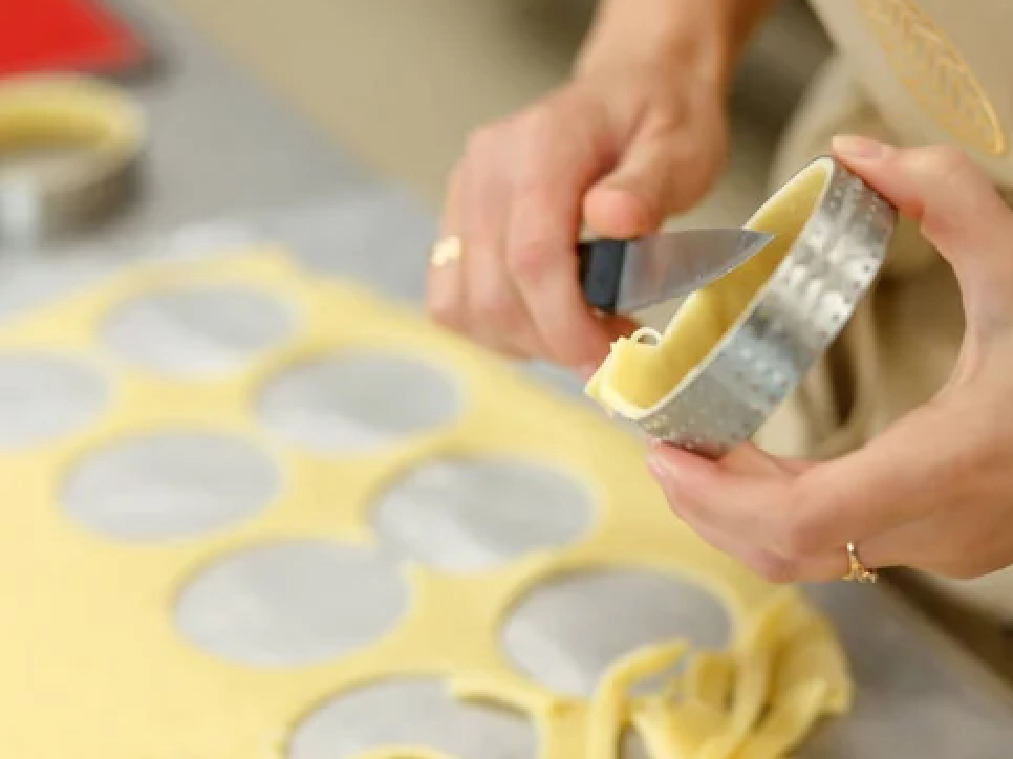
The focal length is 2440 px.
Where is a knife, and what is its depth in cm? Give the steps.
Position in the image: (661, 265)
Endpoints: (582, 284), (772, 237)
Size in pixels = √((772 − 582)² + (284 − 237)²) = 196 px
Actual size ≈ 4.7 cm
Distance from the camera = focal length × actual size / size in pixels = 2440 × 4.7 / 196 = 58.5 cm
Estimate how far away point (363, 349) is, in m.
0.770
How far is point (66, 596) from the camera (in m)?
0.650
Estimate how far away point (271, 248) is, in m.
0.821
